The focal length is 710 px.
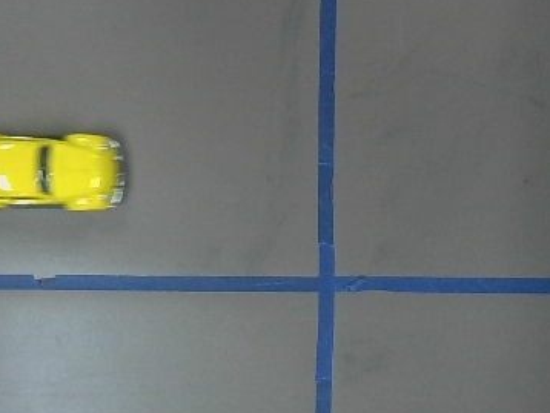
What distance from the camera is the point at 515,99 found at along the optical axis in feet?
1.51

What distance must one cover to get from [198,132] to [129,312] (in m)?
0.13

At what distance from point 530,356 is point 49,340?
31.3cm

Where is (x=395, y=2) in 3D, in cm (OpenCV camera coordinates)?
(7.5, -12.7, 46.1)

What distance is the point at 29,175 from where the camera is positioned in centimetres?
44.0

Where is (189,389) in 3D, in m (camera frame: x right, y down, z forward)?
(-0.056, 0.121, 0.462)

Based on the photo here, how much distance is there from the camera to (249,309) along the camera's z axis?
0.46m

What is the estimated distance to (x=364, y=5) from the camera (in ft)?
1.51

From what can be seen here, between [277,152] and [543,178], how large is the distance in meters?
0.17

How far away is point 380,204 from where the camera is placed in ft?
1.51

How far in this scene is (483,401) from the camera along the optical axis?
460mm

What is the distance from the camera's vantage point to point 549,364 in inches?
18.08

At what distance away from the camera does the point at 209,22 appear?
1.519 feet

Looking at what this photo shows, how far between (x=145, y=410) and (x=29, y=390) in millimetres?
79

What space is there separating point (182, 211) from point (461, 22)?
21.2cm

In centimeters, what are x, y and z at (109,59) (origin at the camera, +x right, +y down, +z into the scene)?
(-10.6, -9.5, 46.4)

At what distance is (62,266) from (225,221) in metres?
0.11

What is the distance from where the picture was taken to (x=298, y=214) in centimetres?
46.2
